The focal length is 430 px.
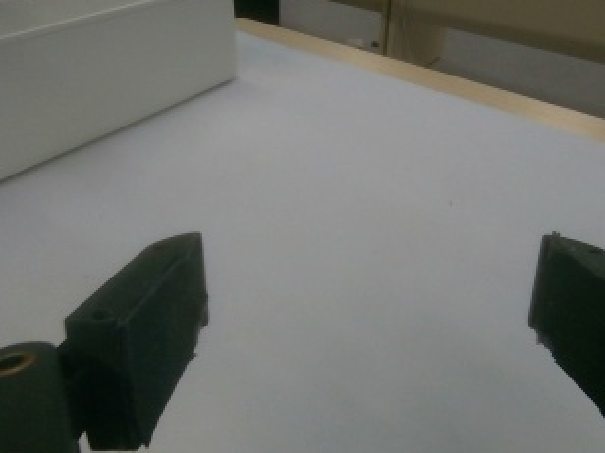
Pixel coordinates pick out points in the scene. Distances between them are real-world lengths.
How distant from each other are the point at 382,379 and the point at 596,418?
99 mm

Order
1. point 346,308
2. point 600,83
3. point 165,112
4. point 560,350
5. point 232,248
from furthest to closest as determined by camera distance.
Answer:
point 600,83 → point 165,112 → point 232,248 → point 346,308 → point 560,350

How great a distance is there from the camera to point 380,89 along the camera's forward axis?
438 mm

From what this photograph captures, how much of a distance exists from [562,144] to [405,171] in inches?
5.84

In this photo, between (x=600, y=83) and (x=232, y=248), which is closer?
(x=232, y=248)

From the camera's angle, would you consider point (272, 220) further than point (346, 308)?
Yes

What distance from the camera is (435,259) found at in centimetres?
26.2

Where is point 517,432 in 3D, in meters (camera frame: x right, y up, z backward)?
(0.096, -0.093, -0.184)

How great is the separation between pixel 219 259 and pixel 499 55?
2338mm

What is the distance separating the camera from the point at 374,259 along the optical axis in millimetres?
264

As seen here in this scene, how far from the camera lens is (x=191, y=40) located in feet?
1.282

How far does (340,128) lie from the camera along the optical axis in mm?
382

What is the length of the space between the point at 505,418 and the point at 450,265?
94mm

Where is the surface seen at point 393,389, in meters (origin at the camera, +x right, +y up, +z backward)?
(0.044, -0.078, -0.202)

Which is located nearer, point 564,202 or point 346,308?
point 346,308

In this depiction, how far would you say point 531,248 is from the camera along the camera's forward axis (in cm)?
26.6

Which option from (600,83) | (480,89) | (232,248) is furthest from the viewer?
(600,83)

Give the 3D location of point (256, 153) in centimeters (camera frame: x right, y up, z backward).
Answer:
(-3.7, 6.0, -35.4)

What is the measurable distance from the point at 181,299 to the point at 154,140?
0.318 metres

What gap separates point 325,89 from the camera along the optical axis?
439mm

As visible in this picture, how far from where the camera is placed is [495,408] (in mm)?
192

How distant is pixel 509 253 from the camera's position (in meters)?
0.263

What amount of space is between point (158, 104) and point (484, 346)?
336 mm
